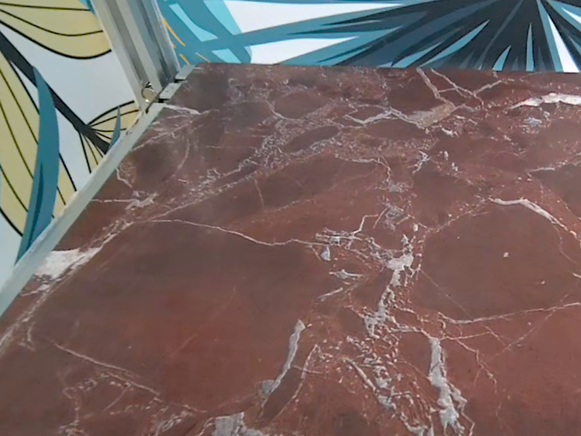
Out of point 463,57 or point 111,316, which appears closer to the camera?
point 111,316

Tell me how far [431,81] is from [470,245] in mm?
167

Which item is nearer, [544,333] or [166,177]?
[544,333]

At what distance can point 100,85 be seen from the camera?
1.548ft

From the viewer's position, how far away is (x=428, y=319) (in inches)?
9.04

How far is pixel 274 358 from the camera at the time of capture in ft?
0.770

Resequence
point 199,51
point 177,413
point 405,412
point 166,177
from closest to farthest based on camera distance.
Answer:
1. point 405,412
2. point 177,413
3. point 166,177
4. point 199,51

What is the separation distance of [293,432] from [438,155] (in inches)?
7.39

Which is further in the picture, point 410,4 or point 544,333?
point 410,4

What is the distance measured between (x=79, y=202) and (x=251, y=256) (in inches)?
4.85

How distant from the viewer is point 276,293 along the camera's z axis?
0.262 metres

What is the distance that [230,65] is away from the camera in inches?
17.62

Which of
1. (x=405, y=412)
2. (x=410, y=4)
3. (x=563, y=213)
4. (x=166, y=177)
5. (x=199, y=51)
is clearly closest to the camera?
(x=405, y=412)

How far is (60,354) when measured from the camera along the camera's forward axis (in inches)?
10.41

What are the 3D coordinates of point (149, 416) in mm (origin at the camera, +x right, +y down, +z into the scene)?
(-56, 79, 228)

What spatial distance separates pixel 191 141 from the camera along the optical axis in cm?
37.7

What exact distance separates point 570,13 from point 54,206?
0.408 metres

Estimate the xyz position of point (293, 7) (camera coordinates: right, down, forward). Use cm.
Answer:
(0.8, -15.8, 43.9)

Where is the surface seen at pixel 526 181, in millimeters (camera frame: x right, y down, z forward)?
(141, -21, 282)

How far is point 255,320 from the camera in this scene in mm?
252

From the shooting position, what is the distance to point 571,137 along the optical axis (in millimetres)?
302

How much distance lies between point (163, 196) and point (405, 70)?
0.200 m

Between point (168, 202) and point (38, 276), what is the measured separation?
2.93 inches
